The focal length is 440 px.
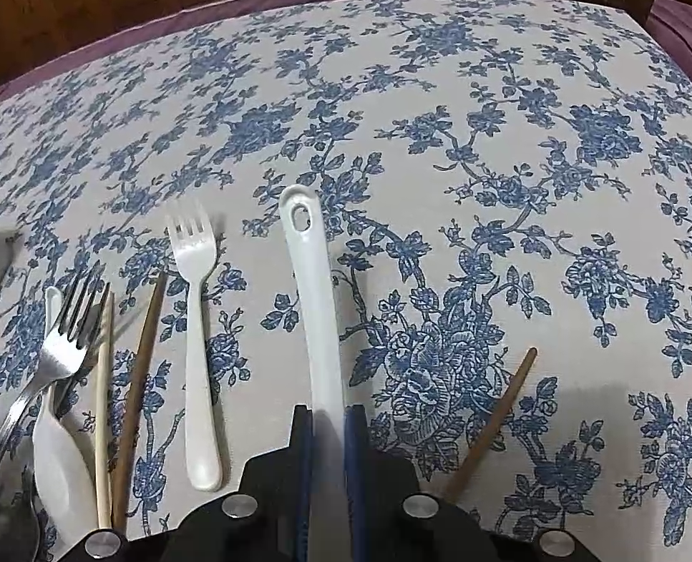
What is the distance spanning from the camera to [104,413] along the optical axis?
0.175 metres

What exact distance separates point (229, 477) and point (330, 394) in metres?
0.056

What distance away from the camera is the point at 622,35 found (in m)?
0.328

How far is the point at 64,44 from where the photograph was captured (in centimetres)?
112.4

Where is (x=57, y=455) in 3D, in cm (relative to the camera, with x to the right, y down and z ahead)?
(-12.6, 7.4, 15.1)

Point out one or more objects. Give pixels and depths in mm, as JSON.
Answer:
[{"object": "lone brown chopstick", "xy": [495, 423], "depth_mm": 148}]

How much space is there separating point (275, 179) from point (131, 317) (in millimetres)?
112

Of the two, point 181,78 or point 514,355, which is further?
point 181,78

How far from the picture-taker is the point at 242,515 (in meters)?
0.069

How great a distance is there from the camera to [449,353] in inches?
6.61

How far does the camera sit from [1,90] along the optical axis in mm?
1160

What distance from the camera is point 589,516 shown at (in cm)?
12.0

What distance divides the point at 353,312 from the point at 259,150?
143 millimetres

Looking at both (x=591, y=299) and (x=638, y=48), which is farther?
(x=638, y=48)

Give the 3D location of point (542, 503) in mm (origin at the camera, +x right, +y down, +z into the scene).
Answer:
(69, 75, 127)

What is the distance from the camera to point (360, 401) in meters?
0.162

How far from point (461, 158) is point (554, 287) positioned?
96 millimetres

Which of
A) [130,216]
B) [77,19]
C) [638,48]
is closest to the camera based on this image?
[130,216]
